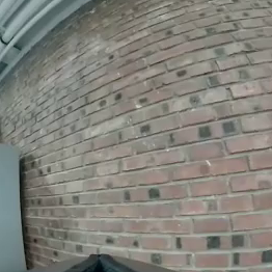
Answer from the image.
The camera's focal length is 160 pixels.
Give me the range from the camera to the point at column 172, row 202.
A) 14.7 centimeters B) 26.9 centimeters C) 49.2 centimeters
C
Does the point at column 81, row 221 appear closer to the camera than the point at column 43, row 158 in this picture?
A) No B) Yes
B
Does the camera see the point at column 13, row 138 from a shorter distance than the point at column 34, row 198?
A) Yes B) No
B
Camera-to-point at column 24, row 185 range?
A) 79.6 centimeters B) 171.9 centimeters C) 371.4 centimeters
A
